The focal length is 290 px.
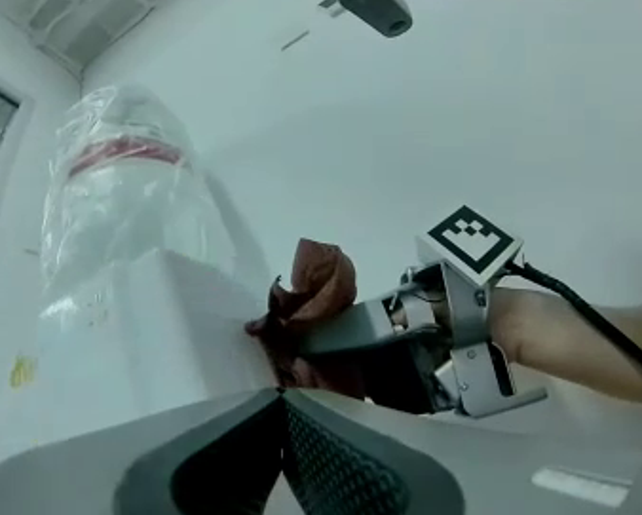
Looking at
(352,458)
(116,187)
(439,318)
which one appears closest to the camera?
(352,458)

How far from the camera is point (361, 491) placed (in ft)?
0.21

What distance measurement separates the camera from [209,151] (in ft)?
1.84

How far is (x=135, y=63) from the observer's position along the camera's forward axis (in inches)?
37.89

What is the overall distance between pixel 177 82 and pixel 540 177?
0.94 metres

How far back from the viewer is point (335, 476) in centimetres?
7.4

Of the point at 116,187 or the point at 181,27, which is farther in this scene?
the point at 181,27

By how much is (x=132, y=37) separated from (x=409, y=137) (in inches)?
71.09

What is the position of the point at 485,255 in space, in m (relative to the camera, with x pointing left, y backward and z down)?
(-0.123, -0.204, -0.001)

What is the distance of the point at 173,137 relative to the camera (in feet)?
1.23

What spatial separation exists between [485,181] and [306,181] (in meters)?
0.27

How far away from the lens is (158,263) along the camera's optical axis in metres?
0.14

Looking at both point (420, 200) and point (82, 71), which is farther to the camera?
point (82, 71)

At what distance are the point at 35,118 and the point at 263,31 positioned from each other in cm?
113.1

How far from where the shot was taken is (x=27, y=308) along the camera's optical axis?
0.49 m

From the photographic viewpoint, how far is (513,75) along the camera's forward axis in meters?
0.39

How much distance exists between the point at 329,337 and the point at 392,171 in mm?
302

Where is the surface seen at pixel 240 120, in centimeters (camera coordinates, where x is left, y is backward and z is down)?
(16.7, -55.9, -29.5)

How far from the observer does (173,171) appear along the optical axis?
0.32 metres

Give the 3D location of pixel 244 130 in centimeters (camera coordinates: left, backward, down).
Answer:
(15.4, -54.6, -26.5)

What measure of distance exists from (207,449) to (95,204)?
282 millimetres

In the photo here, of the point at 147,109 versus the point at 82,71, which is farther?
the point at 82,71

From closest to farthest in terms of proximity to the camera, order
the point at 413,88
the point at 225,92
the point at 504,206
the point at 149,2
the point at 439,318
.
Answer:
1. the point at 439,318
2. the point at 504,206
3. the point at 413,88
4. the point at 225,92
5. the point at 149,2
